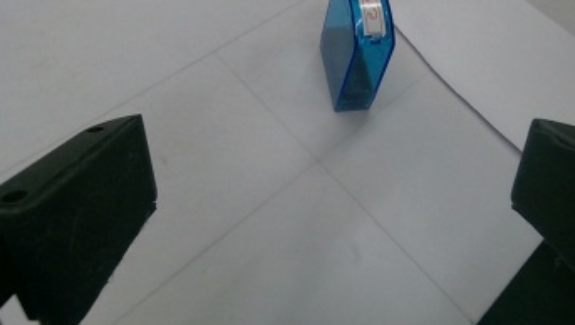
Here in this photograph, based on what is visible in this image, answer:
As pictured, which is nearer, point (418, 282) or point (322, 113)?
point (418, 282)

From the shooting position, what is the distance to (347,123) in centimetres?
20.0

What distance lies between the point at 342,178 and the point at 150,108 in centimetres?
10.9

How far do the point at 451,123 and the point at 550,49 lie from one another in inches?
3.98

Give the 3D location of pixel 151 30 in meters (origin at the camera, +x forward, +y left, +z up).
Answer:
(0.220, 0.080, 0.078)

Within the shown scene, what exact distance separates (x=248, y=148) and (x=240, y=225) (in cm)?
4.1

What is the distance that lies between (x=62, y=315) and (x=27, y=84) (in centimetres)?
18.0

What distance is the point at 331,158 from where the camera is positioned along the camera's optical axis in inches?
7.47

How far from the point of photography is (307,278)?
16.4 cm

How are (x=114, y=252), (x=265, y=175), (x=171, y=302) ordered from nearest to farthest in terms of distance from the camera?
(x=114, y=252) → (x=171, y=302) → (x=265, y=175)

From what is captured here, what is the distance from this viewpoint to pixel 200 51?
0.706 ft

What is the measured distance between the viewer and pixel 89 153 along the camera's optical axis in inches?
2.77

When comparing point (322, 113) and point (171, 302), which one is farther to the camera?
point (322, 113)

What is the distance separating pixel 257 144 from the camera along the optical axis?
0.19 meters

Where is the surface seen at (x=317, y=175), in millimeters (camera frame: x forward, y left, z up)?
(186, -16, -6)

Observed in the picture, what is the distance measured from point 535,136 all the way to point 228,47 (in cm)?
17.8

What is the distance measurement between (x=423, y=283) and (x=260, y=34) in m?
0.17

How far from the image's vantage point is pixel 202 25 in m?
0.22

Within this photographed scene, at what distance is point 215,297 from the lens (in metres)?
0.16

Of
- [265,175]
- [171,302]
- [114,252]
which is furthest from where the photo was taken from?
[265,175]

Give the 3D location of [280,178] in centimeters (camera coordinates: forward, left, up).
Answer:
(18.4, 0.3, -0.8)

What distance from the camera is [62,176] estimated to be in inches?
2.52

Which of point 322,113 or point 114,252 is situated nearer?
point 114,252
